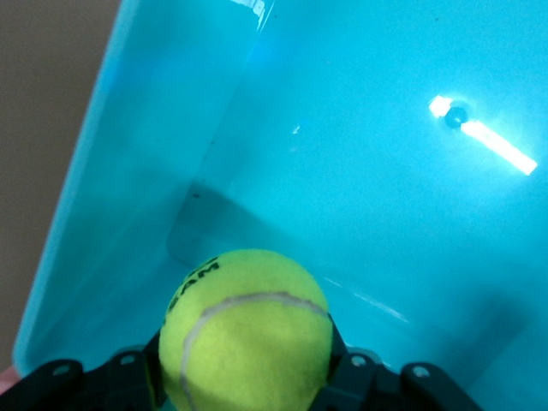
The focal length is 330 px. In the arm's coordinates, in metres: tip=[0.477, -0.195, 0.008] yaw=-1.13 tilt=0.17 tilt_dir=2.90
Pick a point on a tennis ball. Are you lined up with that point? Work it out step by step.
Tennis ball: pixel (249, 329)
Where the gripper would land: (258, 311)
Error right in the image: about 0.009 m (measured in the arm's xy plane; from this camera angle, the point appears left of the landing spot)
Error up in the image: about 0.037 m (measured in the arm's xy plane; from this camera angle, the point appears below the landing spot)
Image right, in the arm's axes = (cos(yaw), sin(yaw)) = (cos(-1.13), sin(-1.13)) = (0.427, -0.904)
Image up, in the arm's axes = (-sin(yaw), cos(yaw)) = (0.904, 0.427)
Move = error right * image right + error up * image up = 0.009 * (0.427, -0.904) + 0.037 * (0.904, 0.427) = (0.037, 0.008) m
New position = tip + move = (0.477, -0.195) + (0.037, 0.008) = (0.514, -0.187) m
Distance to move = sqrt(0.037^2 + 0.008^2) = 0.038 m
Lined up (within 0.02 m)? 0.038 >= 0.02, so no
